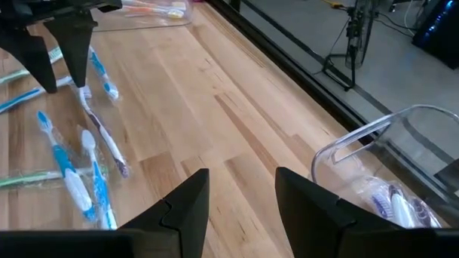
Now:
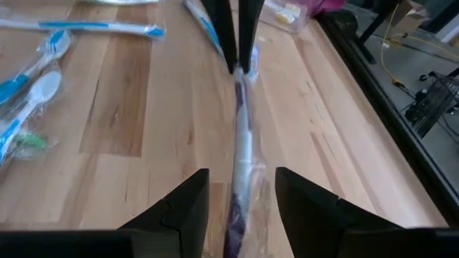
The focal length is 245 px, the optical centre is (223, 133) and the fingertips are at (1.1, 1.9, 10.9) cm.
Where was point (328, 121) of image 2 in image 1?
[228, 80]
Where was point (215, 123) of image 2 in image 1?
[140, 121]
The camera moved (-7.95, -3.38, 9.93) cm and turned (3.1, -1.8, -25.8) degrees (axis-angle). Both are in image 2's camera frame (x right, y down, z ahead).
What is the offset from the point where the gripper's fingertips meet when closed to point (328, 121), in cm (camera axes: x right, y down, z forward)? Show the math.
Same point in image 1: (228, 80)
Lens distortion: small
Corrected for the turn = (228, 80) rotated by (-3.1, 1.8, 25.8) degrees = (255, 102)
Disparity in x = 255 - 328 = -73 px
Pixels from centre = 255 - 223 = 32 px
Depth = (focal length · move right - pixels from centre · move ahead) / disparity = (245 · (-7.95) - 32 · 9.93) / (-73) = (-1947.75 - 317.76) / (-73) = -2265.51 / (-73) = 31.0 cm
Right of the camera ≈ 13.5 cm
Down from the camera ≈ -1.6 cm
From the fingertips = (right, down, depth) - fingertips = (13.5, -1.6, 31.0) - (1.1, 1.9, 10.9) = (12.4, -3.5, 20.1) cm
If I closed now, would that point be between the fingertips? no
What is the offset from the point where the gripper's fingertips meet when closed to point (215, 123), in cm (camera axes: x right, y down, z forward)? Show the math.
Same point in image 1: (140, 121)
Lens distortion: small
Corrected for the turn = (140, 121) rotated by (-3.1, 1.8, 25.8) degrees = (159, 101)
Disparity in x = 159 - 215 = -56 px
Pixels from centre = 159 - 223 = -64 px
Depth = (focal length · move right - pixels from centre · move ahead) / disparity = (245 · (-7.95) - (-64) · 9.93) / (-56) = (-1947.75 - (-635.52)) / (-56) = -1312.23 / (-56) = 23.4 cm
Right of the camera = (x - centre x) · depth / focal length = (215 - 223) · 23.4 / 245 = -0.8 cm
Down from the camera = (y - centre y) · depth / focal length = (123 - 133) · 23.4 / 245 = -1.0 cm
From the fingertips = (right, down, depth) - fingertips = (-0.8, -1.0, 23.4) - (1.1, 1.9, 10.9) = (-1.9, -2.9, 12.5) cm
If I closed now, would that point be between the fingertips? no
